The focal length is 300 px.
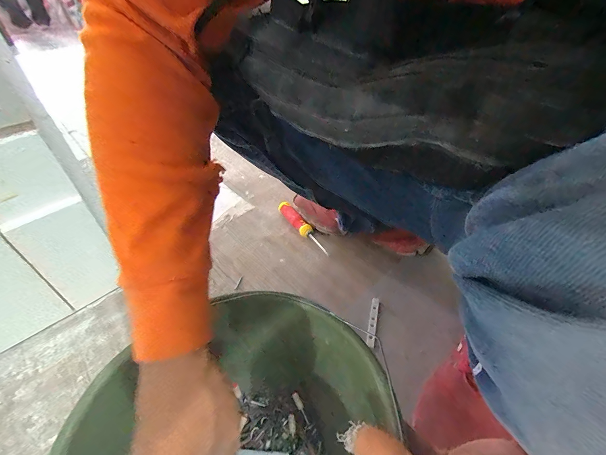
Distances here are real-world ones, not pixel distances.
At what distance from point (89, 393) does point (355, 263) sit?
0.417 meters

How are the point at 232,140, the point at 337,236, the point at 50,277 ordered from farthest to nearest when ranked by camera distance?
the point at 337,236
the point at 50,277
the point at 232,140

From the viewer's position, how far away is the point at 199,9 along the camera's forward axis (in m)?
0.191

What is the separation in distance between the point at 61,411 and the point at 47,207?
0.867ft

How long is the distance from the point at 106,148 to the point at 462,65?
20.7 cm

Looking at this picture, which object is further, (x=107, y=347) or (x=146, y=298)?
(x=107, y=347)

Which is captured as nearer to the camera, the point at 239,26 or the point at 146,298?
the point at 146,298

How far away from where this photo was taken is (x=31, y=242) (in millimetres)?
411

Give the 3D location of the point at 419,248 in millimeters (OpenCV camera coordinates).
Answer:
(212, 39, 549)

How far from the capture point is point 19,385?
412mm

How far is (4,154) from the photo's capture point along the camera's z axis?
0.355 meters

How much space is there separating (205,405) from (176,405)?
0.019 m

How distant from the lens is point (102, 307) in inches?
19.73

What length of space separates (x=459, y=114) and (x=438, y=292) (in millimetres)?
409

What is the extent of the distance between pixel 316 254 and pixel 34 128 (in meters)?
0.440

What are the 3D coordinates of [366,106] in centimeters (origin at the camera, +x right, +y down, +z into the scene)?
(3.5, -6.6, 16.5)

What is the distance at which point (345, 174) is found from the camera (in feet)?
1.156

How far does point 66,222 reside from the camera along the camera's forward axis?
429 millimetres

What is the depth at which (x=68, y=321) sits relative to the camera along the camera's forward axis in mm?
484

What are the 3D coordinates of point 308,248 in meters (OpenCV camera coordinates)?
(0.011, 0.040, 0.585)

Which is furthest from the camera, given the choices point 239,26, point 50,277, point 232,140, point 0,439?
point 50,277

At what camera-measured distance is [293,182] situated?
40.0 centimetres

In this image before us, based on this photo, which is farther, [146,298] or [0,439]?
[0,439]
